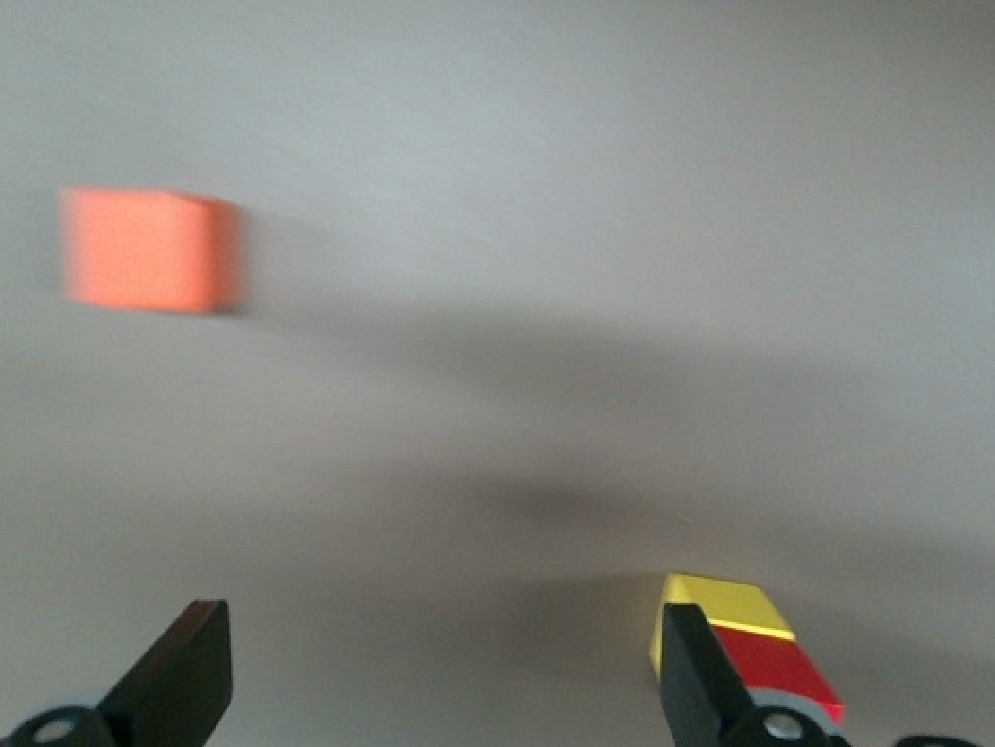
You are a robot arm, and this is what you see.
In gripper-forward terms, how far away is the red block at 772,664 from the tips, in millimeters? 143
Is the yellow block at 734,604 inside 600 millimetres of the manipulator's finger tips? yes
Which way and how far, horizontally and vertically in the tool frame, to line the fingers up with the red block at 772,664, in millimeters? right 130, down 89
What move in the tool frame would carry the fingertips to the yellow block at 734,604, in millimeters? right 130, down 85, forward 192
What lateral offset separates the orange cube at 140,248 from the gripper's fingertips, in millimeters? left 143
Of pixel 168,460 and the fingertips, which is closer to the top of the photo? pixel 168,460
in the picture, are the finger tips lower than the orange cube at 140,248 yes
